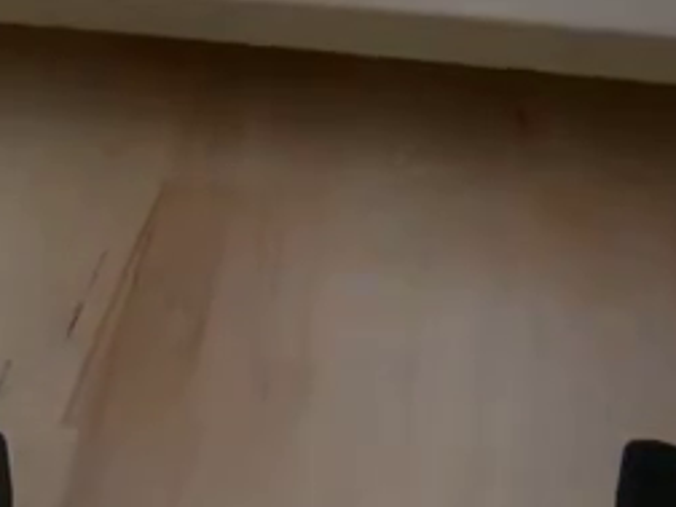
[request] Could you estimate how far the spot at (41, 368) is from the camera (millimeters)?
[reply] 179
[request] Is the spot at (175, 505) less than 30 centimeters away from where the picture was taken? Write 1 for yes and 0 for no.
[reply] 1
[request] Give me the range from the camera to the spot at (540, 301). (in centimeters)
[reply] 19.8
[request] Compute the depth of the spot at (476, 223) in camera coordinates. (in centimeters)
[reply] 21.2
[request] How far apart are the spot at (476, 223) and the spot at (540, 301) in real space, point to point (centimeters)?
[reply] 2.6
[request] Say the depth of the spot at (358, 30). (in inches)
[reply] 7.7
